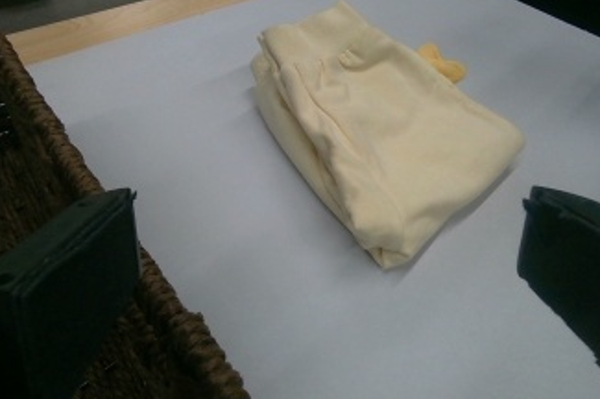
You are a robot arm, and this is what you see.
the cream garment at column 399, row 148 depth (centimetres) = 28
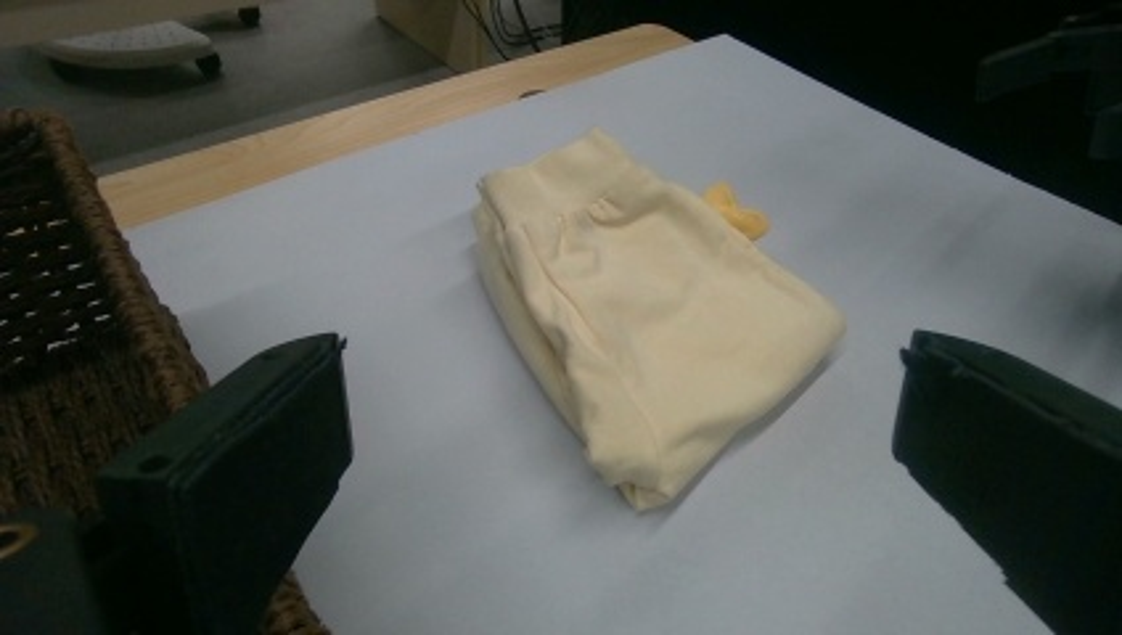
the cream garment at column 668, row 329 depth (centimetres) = 30
